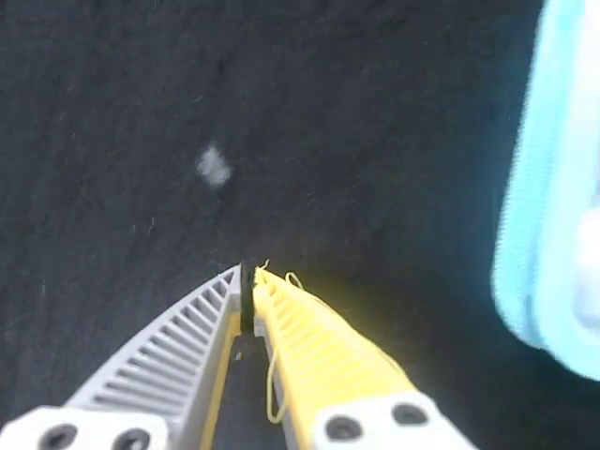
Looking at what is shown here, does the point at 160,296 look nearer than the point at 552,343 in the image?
No

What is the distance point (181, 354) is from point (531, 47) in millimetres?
166

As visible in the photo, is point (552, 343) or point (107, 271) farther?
point (107, 271)

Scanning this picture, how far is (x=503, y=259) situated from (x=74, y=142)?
0.172 metres

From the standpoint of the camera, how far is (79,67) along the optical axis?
183 millimetres

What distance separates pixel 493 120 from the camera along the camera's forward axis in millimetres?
163

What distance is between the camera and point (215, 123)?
17.5cm

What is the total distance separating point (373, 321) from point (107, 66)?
0.497ft

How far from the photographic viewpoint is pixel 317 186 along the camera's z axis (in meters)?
0.167

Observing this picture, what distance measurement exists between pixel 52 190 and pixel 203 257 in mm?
73

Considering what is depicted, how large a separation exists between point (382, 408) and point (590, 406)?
11.9 cm

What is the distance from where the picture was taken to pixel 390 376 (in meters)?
0.088

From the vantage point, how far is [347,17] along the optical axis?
0.560 feet

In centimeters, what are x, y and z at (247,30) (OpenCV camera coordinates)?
(-1.7, -7.6, 17.2)

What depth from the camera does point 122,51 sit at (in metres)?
0.181

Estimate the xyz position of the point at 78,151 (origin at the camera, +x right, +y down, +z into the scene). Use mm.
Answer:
(-90, -29, 182)

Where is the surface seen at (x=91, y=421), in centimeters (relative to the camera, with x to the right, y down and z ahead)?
(-3.4, 3.4, 7.3)

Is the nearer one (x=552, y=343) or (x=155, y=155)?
(x=552, y=343)

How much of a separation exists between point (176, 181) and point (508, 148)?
131mm

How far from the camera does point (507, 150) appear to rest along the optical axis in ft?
0.530

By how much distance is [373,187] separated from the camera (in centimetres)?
16.5
